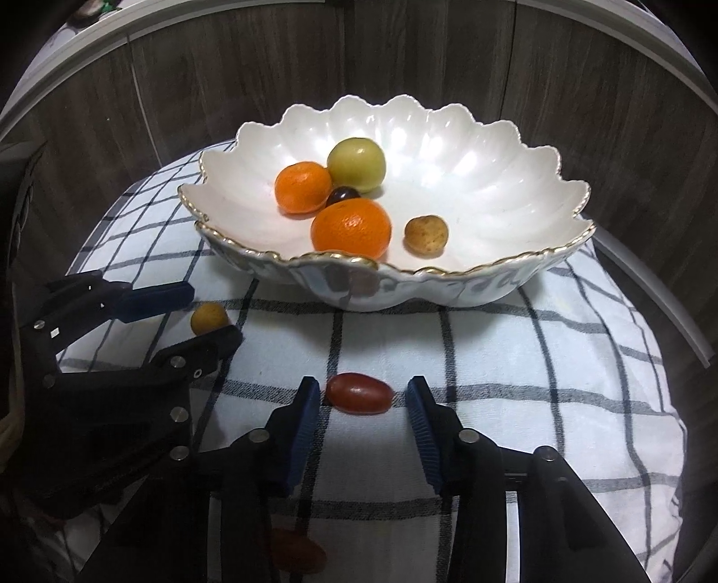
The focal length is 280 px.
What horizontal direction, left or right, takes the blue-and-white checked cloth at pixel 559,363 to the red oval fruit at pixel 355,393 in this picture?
left

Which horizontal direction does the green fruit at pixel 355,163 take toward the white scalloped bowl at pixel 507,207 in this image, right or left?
right

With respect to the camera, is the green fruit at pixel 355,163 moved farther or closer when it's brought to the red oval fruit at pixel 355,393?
closer

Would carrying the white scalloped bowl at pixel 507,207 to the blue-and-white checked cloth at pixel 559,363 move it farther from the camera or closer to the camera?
closer

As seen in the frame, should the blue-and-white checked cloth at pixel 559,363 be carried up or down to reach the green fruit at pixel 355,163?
up

